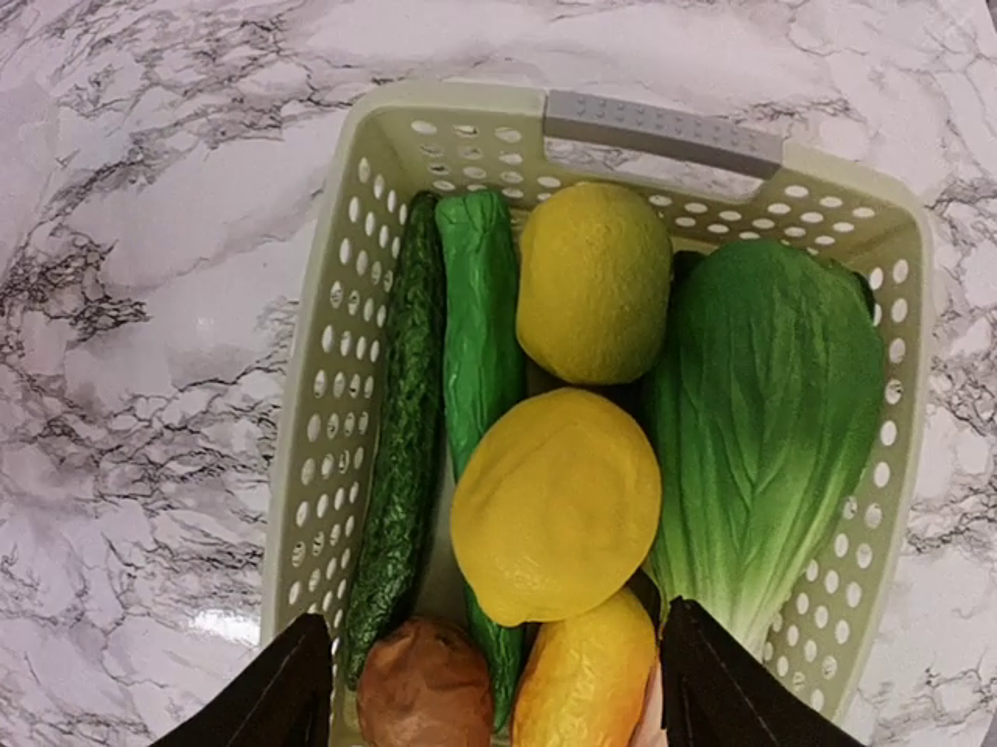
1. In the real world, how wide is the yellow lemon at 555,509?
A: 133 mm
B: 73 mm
B
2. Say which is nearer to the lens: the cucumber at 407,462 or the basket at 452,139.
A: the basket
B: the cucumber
A
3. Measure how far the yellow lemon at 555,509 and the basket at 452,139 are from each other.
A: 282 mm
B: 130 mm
B
